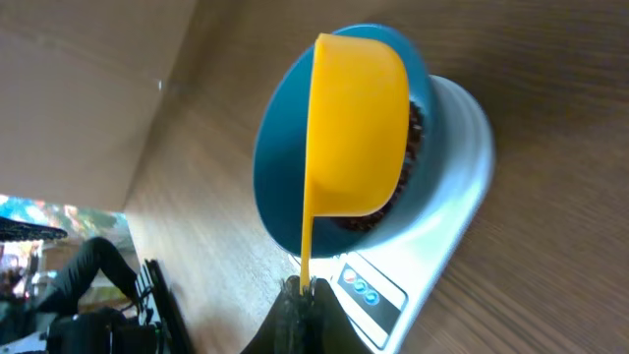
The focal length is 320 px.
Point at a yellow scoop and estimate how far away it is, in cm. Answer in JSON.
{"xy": [359, 85], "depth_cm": 10.0}
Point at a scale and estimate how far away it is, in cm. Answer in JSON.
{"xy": [380, 275], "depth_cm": 26.1}
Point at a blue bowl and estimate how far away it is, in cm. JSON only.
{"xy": [280, 144], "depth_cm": 29.7}
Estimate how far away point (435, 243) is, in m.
0.233
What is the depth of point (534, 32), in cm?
23.8
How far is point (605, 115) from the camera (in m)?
0.198
